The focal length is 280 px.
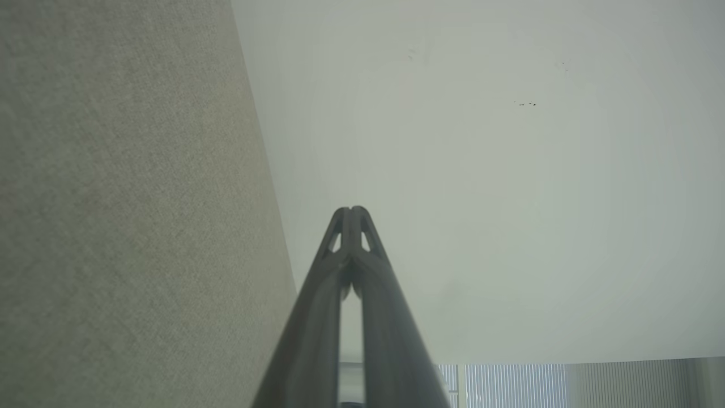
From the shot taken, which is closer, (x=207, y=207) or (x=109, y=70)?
(x=109, y=70)

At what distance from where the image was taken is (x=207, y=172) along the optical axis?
9.19 inches

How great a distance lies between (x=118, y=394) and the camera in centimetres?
15.2

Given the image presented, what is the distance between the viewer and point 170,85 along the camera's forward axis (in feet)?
0.621

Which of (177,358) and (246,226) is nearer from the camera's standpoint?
(177,358)

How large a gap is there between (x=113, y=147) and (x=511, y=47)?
0.538 m

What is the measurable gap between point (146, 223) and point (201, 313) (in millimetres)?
98

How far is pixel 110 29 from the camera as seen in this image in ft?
0.466

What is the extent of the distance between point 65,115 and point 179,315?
15.0cm

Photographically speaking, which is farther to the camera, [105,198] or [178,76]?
[178,76]

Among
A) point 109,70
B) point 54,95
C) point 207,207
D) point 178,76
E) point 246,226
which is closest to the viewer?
point 54,95

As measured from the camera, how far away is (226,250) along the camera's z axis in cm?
26.5

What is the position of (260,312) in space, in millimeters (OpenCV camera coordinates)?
(-125, 146, 341)

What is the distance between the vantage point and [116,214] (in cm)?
15.0

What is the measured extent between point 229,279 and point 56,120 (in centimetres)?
19.1

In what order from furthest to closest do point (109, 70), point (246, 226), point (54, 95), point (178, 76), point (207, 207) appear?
point (246, 226) > point (207, 207) > point (178, 76) > point (109, 70) > point (54, 95)

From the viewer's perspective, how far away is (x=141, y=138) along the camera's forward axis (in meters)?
0.165

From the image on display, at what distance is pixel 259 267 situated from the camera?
0.342 meters

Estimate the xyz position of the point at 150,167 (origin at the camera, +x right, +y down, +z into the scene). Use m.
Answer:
(-0.134, -0.018, 0.174)

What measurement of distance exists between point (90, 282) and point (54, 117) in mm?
83

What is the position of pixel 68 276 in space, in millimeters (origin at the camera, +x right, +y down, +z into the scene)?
(-141, 39, 126)

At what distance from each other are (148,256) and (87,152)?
72mm

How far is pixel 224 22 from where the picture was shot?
267 millimetres
